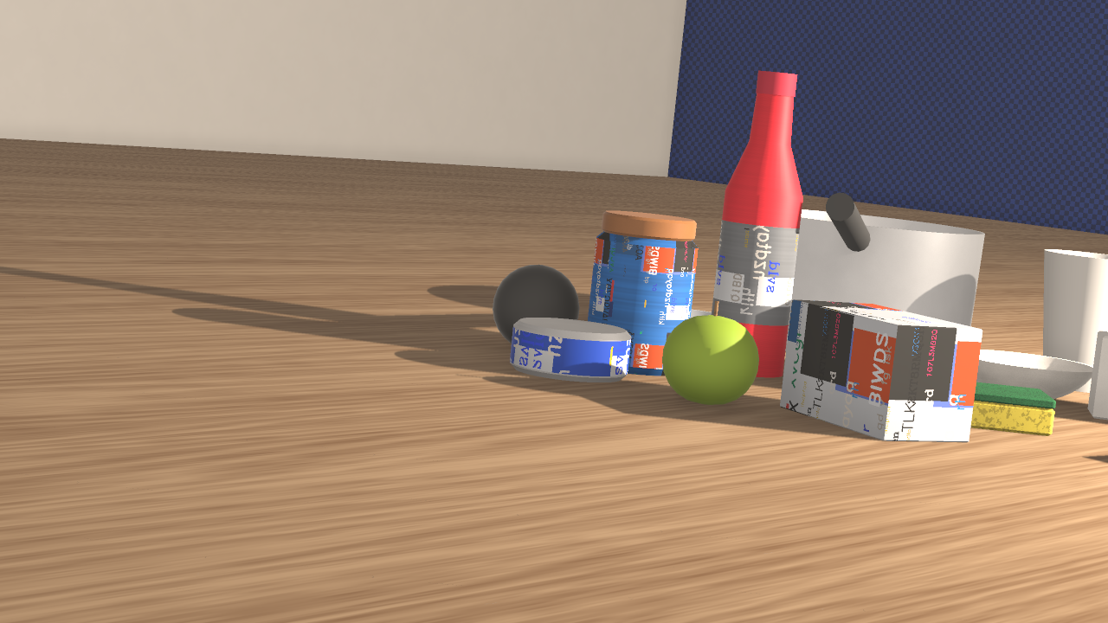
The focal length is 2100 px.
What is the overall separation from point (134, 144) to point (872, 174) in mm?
1925

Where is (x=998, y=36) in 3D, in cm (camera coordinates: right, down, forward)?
(106.7, -66.0, 503.6)

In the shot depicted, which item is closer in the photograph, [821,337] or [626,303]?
[821,337]

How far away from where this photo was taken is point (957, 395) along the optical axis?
4.464 feet

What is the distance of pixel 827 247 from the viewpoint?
1.763 metres

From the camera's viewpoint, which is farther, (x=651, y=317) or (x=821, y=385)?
(x=651, y=317)

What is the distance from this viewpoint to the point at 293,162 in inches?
169.14

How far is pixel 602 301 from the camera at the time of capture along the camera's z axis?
154.1 cm

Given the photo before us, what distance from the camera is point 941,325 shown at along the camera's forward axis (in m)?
1.357

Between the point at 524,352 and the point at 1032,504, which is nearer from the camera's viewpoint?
the point at 1032,504

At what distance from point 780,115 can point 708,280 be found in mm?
850

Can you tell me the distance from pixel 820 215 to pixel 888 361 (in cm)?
61.3

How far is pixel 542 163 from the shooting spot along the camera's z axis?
5273 millimetres

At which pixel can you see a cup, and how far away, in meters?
(1074, 305), 1.706 meters

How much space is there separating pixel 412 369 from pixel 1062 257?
58.1 cm

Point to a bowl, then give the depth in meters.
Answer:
[1030,376], 1.608 meters

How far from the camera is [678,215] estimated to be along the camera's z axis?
148.29 inches

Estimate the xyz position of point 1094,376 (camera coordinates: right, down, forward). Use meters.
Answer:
(0.406, 0.049, 1.577)

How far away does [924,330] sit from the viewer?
52.80 inches
